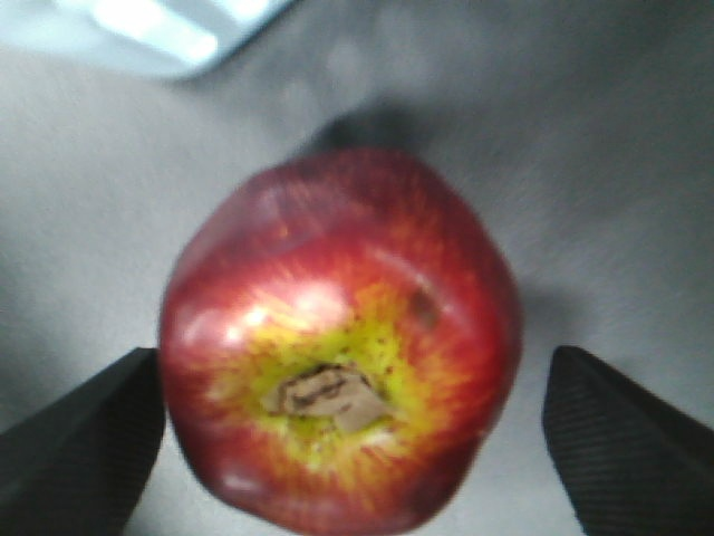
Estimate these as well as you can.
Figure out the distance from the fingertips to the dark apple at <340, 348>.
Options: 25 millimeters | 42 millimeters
42 millimeters

